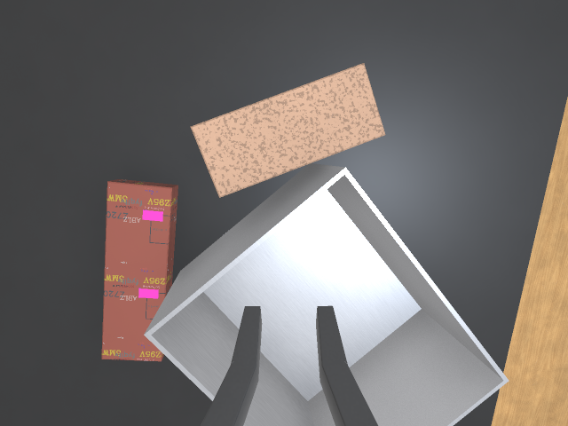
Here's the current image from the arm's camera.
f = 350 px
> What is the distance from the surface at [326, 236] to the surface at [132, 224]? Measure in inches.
5
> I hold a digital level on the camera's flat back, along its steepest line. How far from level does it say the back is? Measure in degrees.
11
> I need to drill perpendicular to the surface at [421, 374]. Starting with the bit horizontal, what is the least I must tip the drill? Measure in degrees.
0
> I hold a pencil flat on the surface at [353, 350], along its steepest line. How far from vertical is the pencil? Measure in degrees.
90
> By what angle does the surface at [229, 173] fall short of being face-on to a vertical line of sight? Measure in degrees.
0
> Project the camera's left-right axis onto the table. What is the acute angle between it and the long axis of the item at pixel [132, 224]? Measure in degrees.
84
